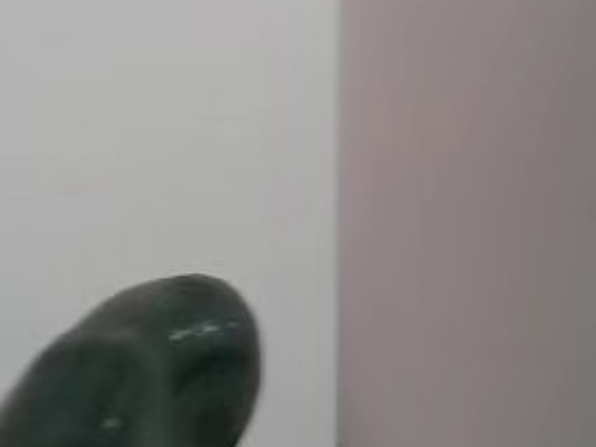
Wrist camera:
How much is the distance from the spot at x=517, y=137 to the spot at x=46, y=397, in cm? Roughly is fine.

about 4 cm

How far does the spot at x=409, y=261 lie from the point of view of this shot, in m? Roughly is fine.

about 0.07 m

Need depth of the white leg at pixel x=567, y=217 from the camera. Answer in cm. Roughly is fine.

about 7 cm

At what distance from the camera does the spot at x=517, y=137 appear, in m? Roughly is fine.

about 0.06 m

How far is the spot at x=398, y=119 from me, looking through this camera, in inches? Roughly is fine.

about 3 in

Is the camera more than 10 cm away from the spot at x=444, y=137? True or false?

false

